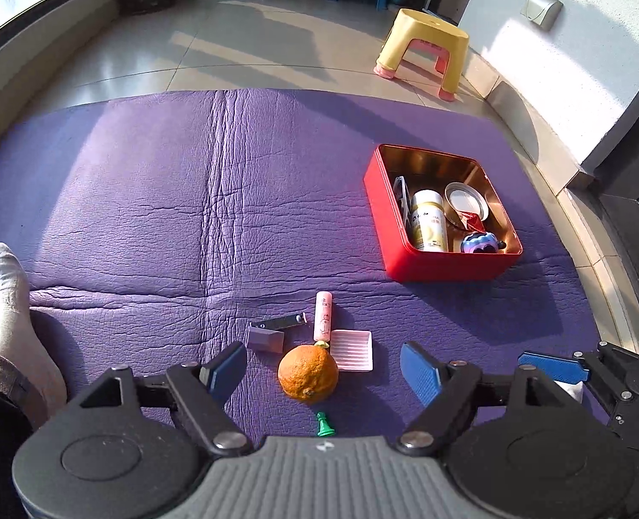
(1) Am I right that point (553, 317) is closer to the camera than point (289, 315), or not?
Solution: No.
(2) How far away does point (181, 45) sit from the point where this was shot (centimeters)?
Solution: 71.2 centimeters.
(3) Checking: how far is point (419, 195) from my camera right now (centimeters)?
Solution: 39.8 centimeters.
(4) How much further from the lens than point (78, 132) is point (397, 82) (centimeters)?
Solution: 28.7 centimeters.
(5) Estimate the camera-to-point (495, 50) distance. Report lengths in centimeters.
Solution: 73.2 centimeters.
